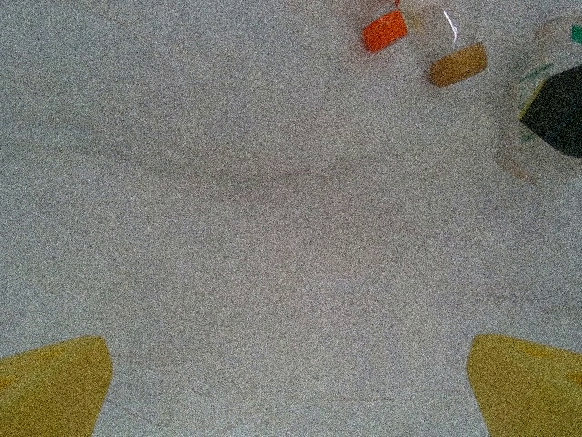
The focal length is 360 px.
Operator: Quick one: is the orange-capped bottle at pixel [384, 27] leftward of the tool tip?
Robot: No.
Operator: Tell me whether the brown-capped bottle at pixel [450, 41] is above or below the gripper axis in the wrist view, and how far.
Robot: Shift 7.6 cm up to line up.
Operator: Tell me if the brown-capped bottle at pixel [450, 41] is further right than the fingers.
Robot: Yes.
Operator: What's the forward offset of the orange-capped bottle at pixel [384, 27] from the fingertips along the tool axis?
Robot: The orange-capped bottle at pixel [384, 27]: 22.4 cm.
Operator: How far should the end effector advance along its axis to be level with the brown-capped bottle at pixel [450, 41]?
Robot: Roughly 23.5 cm.
